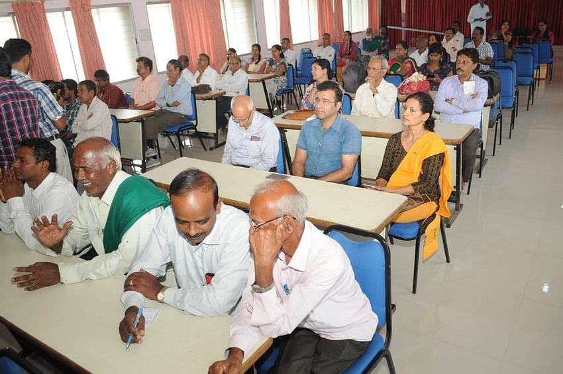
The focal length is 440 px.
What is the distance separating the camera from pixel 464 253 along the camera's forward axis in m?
3.38

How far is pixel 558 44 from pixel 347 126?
14.1 metres

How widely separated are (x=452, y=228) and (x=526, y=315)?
1195 millimetres

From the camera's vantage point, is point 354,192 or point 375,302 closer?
point 375,302

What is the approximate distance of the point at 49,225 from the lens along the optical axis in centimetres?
220

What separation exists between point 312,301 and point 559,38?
15958 mm

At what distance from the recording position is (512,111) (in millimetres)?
6027

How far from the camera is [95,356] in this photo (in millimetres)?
1515

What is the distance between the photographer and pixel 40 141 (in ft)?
8.50

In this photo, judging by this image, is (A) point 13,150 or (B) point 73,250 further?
(A) point 13,150

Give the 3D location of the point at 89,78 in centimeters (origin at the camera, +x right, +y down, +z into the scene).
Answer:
(-335, -188, 772)

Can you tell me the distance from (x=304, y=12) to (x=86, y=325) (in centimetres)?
1284

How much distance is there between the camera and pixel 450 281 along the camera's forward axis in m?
3.06

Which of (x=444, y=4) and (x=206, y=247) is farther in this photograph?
(x=444, y=4)

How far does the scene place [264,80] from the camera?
7.59 metres

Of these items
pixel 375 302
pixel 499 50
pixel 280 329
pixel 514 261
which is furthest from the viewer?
pixel 499 50

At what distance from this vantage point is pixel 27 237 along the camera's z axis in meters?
2.32

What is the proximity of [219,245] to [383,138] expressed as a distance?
2.54 m

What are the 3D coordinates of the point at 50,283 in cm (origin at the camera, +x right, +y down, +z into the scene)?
(-101, 42, 194)

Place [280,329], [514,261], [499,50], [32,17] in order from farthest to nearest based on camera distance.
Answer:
[499,50], [32,17], [514,261], [280,329]

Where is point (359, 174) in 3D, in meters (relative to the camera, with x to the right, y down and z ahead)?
(0.60, -0.09, 3.41)

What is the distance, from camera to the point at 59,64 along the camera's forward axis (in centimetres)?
751

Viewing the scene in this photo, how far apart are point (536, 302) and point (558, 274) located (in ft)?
1.34
